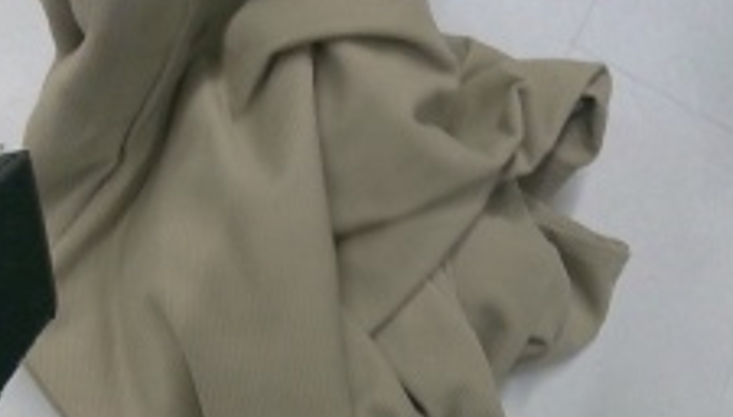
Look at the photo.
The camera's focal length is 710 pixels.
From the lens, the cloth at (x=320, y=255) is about 6 in away.
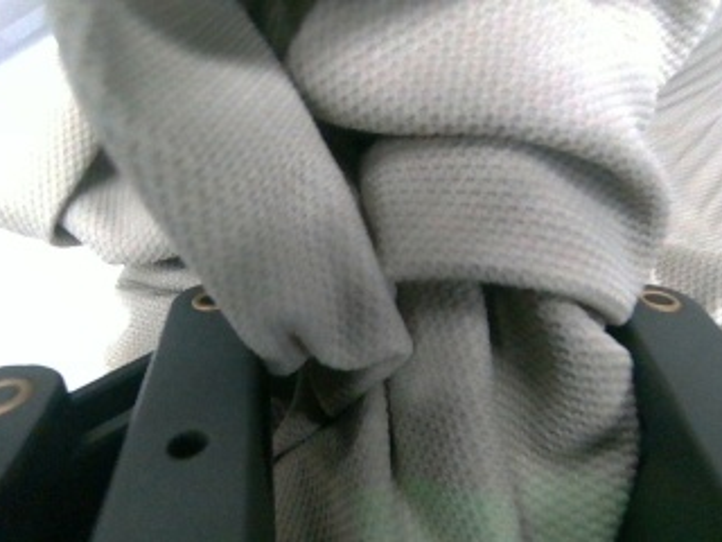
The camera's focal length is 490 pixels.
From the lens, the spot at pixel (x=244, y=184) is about 2 in away.
